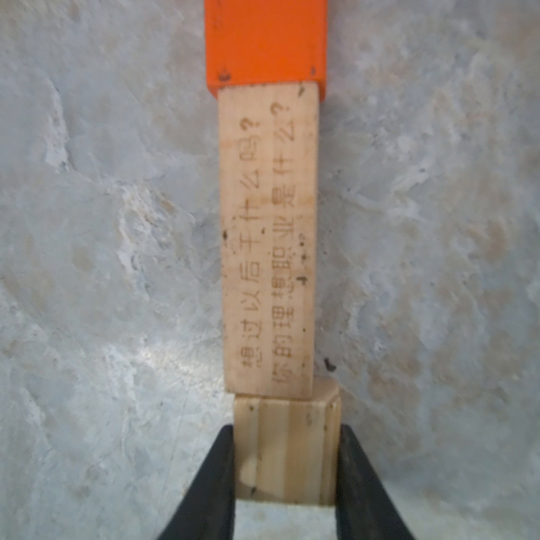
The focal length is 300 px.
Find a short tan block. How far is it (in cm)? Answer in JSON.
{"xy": [287, 449], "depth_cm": 8.4}
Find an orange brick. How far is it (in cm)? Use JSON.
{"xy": [264, 42], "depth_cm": 7.2}
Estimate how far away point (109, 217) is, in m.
0.10
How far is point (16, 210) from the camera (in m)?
0.10
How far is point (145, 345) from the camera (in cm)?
10.3
